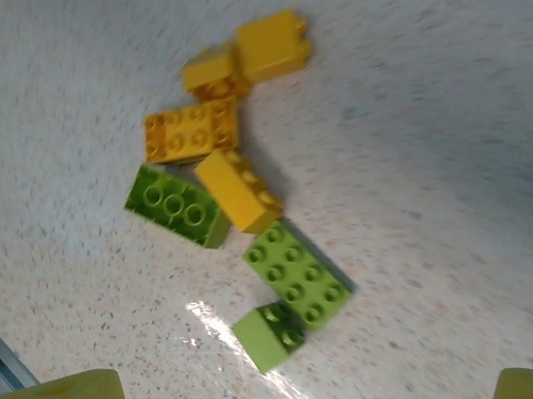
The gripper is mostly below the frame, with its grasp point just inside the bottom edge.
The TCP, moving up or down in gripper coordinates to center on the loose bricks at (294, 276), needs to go 2.0 in down.
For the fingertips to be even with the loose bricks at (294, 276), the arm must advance 5.2 in.
